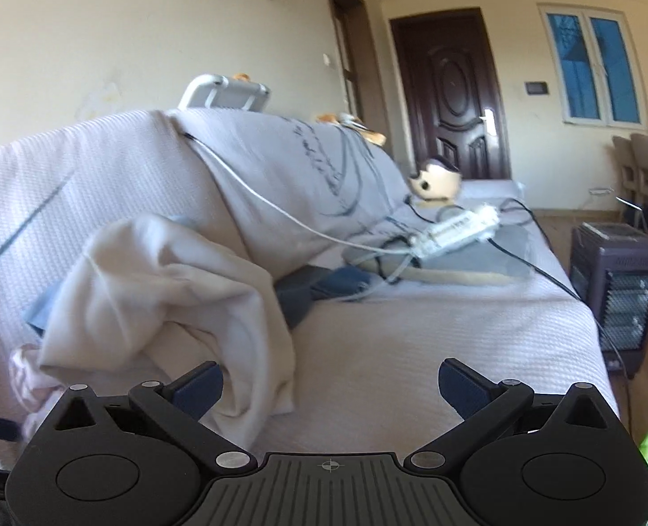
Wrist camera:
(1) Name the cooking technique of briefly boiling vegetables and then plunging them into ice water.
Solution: Blanching
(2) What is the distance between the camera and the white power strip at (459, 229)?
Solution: about 574 millimeters
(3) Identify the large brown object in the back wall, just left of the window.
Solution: It is a closed wooden door with carved panels.
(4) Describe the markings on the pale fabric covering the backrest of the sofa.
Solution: It has dark grey script-like lettering and curving lines.
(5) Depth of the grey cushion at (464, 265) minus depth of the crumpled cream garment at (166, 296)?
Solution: about 299 millimeters
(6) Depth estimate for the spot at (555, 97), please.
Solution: about 2345 millimeters
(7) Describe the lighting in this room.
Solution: The room is lit by soft, fairly even light without harsh shadows.
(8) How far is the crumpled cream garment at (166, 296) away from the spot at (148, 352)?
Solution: about 51 millimeters
